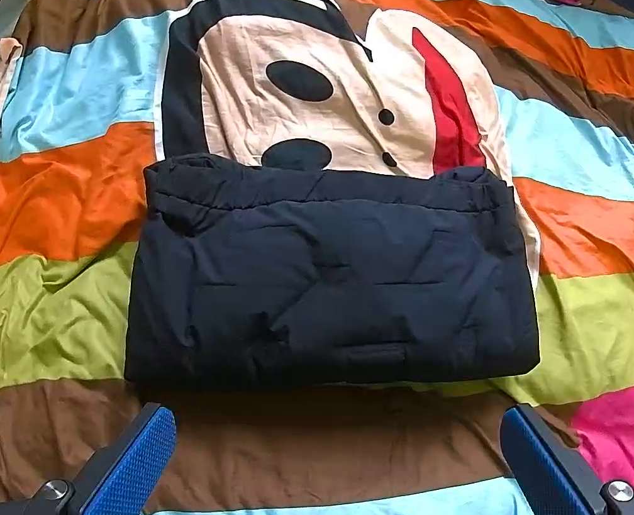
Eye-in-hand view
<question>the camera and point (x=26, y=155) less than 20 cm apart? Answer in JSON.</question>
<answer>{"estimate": false}</answer>
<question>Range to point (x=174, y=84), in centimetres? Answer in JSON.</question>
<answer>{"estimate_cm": 54}</answer>
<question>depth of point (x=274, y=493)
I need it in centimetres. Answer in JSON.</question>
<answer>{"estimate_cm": 41}</answer>
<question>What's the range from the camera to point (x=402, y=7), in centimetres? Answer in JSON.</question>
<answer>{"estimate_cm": 68}</answer>
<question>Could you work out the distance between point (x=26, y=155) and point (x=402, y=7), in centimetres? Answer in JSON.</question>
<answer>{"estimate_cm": 76}</answer>
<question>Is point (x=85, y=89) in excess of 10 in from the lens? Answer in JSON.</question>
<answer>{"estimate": true}</answer>
